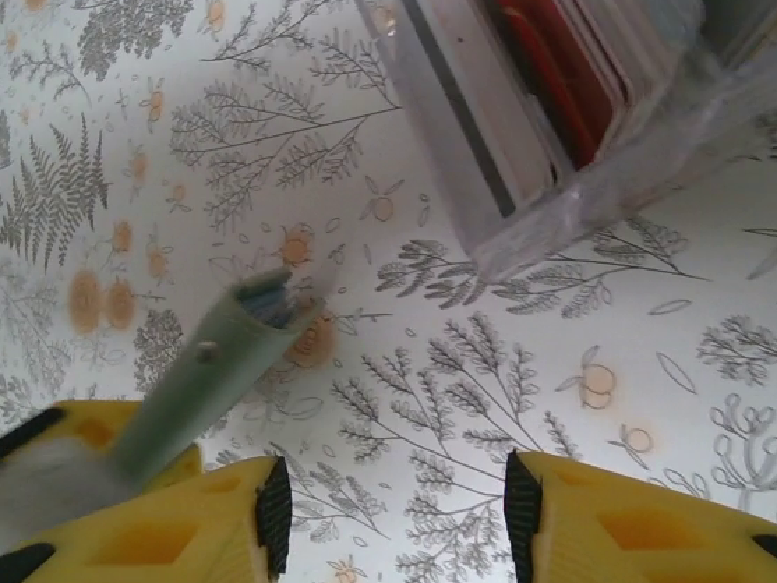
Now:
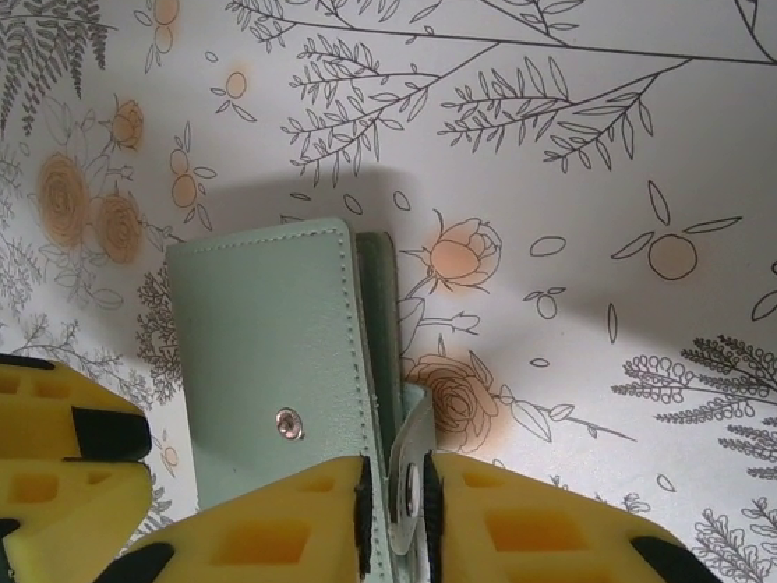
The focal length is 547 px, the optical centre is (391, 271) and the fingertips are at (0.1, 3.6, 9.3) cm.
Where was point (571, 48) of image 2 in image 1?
[322, 125]
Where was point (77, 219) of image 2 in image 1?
[93, 310]
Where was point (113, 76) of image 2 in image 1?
[112, 211]
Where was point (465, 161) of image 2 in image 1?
[290, 195]
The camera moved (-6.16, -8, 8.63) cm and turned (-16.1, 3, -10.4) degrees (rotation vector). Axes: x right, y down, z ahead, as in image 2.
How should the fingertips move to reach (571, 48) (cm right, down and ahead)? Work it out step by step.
Match in image 1: (322, 125)
Lens distortion: small
Without the rotation = (322, 125) rotated by (16.1, -3, 10.4) degrees = (328, -74)
Parallax in x = 328 − 571 = -243 px
Pixels from centre = 328 − 391 = -63 px
Depth = (focal length × move right − pixels from centre × move ahead) ÷ parallax = (547 × (-6.16) − (-63) × 8.63) ÷ (-243) = (-3369.52 − (-543.69)) ÷ (-243) = -2825.83 ÷ (-243) = 11.6 cm
Right of the camera = (x − centre x) × depth ÷ focal length = (571 − 391) × 11.6 ÷ 547 = 3.8 cm
Down from the camera = (y − centre y) × depth ÷ focal length = (48 − 271) × 11.6 ÷ 547 = -4.7 cm
From the fingertips = (right, down, depth) − fingertips = (3.8, -4.7, 11.6) − (0.1, 3.6, 9.3) = (3.7, -8.3, 2.3) cm
Between the fingers? no
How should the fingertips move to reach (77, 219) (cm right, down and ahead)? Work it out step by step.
Match in image 1: (93, 310)
Lens distortion: small
Without the rotation = (93, 310) rotated by (16.1, -3, 10.4) degrees = (56, 92)
Parallax in y = 92 − 219 = -127 px
Pixels from centre = 92 − 271 = -179 px
Depth = (focal length × move down − pixels from centre × move ahead) ÷ parallax = (547 × (-8) − (-179) × 8.63) ÷ (-127) = (-4376 − (-1544.77)) ÷ (-127) = -2831.23 ÷ (-127) = 22.3 cm
Right of the camera = (x − centre x) × depth ÷ focal length = (77 − 391) × 22.3 ÷ 547 = -12.8 cm
Down from the camera = (y − centre y) × depth ÷ focal length = (219 − 271) × 22.3 ÷ 547 = -2.1 cm
From the fingertips = (right, down, depth) − fingertips = (-12.8, -2.1, 22.3) − (0.1, 3.6, 9.3) = (-12.9, -5.7, 13.0) cm
Between the fingers? no
